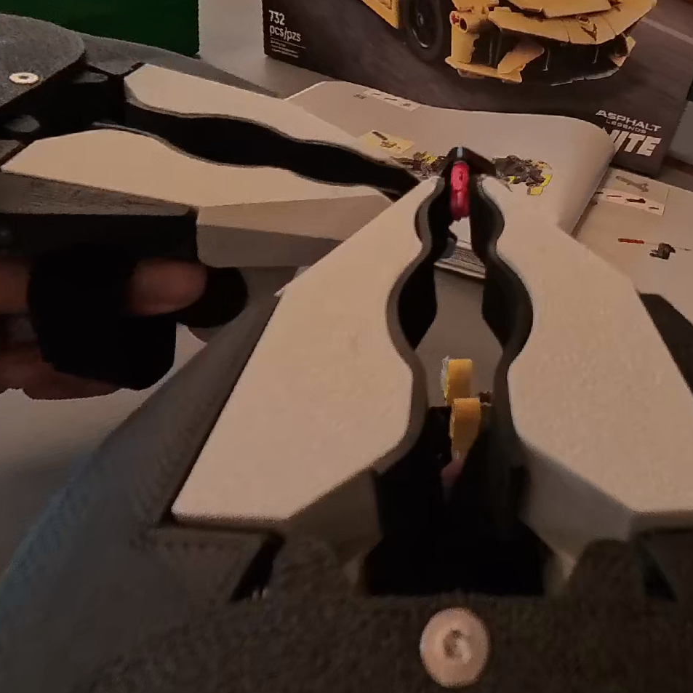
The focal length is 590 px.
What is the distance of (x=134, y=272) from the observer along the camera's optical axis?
15.0 centimetres

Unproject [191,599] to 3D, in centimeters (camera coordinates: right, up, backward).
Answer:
(-1.3, -2.3, -6.6)

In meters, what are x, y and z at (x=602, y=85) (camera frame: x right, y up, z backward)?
(0.193, 0.198, -0.386)

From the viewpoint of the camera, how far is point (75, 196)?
0.436ft

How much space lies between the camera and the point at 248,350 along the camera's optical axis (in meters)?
0.091

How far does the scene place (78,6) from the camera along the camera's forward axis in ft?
1.436

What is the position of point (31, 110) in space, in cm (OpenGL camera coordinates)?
(-7.5, 6.1, -15.6)

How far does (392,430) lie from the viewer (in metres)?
0.076

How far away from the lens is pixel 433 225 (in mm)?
115

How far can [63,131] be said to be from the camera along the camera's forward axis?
170 millimetres

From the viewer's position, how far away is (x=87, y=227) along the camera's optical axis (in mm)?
132

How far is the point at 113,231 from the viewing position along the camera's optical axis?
0.133 meters
